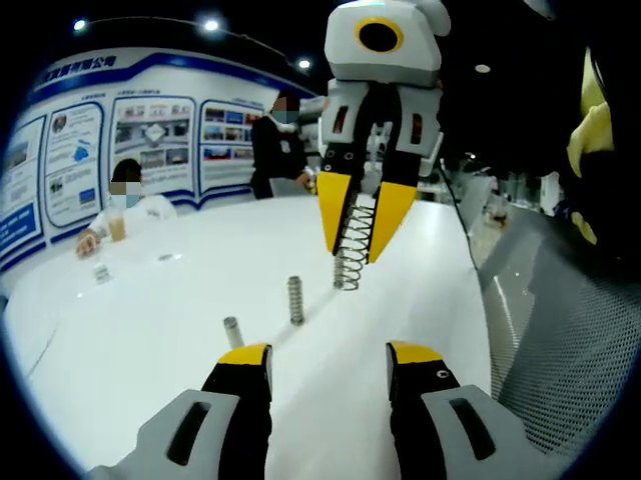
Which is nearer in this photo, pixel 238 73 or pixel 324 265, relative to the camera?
pixel 324 265

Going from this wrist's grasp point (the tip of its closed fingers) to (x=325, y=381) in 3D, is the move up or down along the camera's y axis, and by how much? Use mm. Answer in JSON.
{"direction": "down", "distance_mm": 59}

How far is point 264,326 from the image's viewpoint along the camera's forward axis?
224mm

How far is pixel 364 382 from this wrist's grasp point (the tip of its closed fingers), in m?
0.078

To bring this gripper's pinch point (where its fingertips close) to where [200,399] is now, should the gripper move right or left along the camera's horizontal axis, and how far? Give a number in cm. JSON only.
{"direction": "left", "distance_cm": 4.6}

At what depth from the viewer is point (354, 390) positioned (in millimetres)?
147

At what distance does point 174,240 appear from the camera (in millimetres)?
514

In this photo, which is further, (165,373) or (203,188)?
(203,188)

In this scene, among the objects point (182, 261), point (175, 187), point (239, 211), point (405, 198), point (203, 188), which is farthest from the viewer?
point (203, 188)

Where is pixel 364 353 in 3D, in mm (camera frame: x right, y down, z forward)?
(39, 108, 189)

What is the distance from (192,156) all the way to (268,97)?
1.395 metres

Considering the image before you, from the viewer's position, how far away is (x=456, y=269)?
14.42 inches

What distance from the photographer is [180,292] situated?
0.270m

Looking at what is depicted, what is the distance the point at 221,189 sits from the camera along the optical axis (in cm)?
220.2

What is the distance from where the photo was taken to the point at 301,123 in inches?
112.60

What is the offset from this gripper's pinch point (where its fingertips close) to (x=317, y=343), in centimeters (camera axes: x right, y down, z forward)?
(-1.1, 4.3, 8.8)

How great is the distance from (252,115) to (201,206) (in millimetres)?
1335

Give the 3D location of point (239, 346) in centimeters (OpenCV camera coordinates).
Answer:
(-6.9, 8.3, 14.9)

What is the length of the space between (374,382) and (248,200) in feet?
8.884

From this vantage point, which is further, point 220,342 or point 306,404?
point 220,342

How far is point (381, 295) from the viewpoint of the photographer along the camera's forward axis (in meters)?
0.291

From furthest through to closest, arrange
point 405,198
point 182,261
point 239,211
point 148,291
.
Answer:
point 239,211 > point 182,261 > point 148,291 > point 405,198

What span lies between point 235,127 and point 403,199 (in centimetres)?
268.0

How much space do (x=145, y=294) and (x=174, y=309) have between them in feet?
0.287

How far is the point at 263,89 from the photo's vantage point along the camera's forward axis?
7.295ft

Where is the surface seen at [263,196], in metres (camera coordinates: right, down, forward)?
(-0.479, -0.384, 1.594)

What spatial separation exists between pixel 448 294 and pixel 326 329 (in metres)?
0.200
